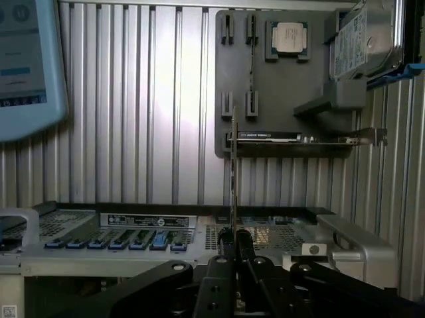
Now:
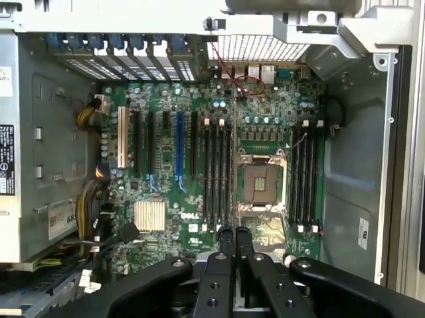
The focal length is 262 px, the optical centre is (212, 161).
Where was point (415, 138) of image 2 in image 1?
out of view
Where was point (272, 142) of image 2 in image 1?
hidden
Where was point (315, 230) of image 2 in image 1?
out of view
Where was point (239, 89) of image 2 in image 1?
hidden
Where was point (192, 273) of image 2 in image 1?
on the gripper
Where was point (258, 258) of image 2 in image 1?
on the gripper
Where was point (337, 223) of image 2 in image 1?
out of view
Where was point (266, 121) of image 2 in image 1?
hidden
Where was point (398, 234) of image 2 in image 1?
out of view
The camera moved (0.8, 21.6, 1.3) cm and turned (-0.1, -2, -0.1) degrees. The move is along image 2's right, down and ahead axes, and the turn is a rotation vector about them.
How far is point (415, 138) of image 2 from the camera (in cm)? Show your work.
In image 1: out of view, so can't triangulate
Estimated depth: about 22.2 cm
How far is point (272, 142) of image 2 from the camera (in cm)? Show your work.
In image 1: hidden, so can't triangulate
Estimated depth: about 37.6 cm
